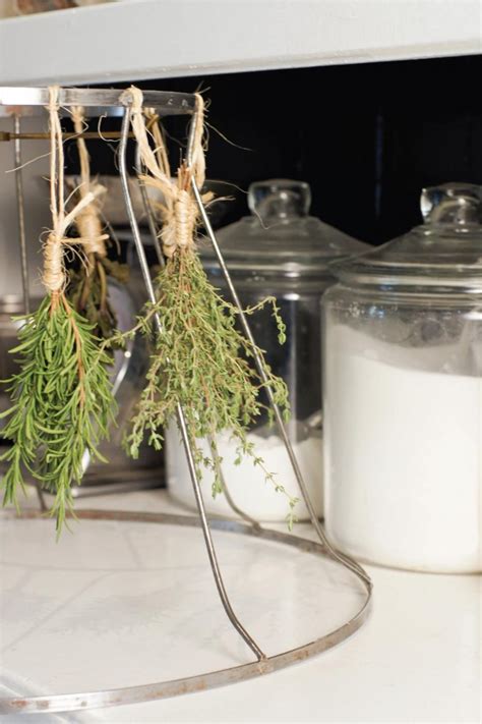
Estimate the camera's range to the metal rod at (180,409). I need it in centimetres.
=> Roughly 99.6 centimetres.
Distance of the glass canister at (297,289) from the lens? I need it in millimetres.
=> Somewhere near 1266 millimetres.
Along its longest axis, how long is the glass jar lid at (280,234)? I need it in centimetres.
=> Looks like 11.5 centimetres.
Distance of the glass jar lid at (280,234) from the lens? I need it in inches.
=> I'd estimate 50.7 inches.
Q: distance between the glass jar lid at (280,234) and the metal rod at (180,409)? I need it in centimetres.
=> I get 32.1 centimetres.
